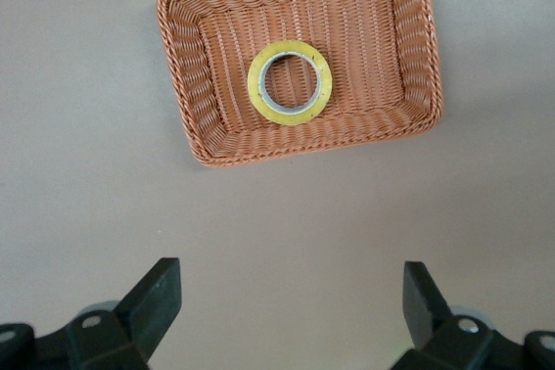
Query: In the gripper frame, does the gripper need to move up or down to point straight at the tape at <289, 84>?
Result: up
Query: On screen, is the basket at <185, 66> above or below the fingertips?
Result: Above
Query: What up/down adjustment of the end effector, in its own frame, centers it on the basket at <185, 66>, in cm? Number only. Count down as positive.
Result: -13.0
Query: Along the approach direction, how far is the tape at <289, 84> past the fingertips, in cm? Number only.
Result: 40.1
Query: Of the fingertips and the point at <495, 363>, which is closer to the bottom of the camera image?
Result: The point at <495, 363>
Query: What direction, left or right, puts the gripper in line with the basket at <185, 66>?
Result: left
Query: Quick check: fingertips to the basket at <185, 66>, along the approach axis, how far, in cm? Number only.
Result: 35.5
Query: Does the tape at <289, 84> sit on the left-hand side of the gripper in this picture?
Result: Yes
